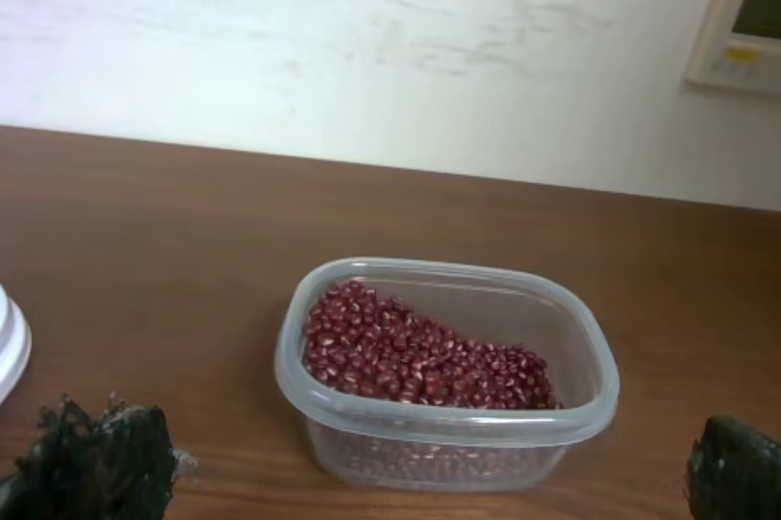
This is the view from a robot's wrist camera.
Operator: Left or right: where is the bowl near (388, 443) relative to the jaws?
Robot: left
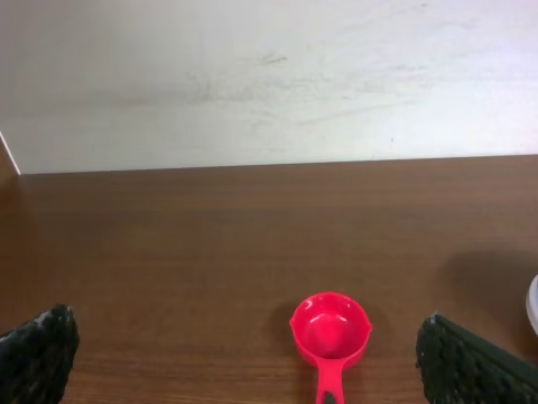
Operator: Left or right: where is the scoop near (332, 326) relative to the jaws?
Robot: right
